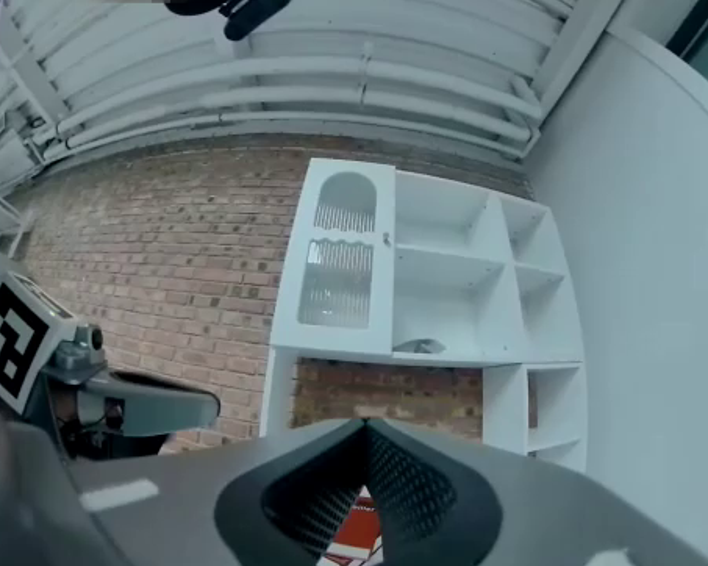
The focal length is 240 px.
1. What distance is the surface at (471, 352) from the camera at? Reply in plain English.
In camera coordinates, the surface at (471, 352) has a depth of 78.9 centimetres.
2. Which of these two is further from the camera: the surface at (563, 357), the surface at (424, 385)? Reply in plain English.
When the surface at (563, 357) and the surface at (424, 385) are compared by camera distance, the farther is the surface at (424, 385).
3. Judging by depth only, is the surface at (188, 410) nearer to the viewer than the surface at (407, 158)?
Yes
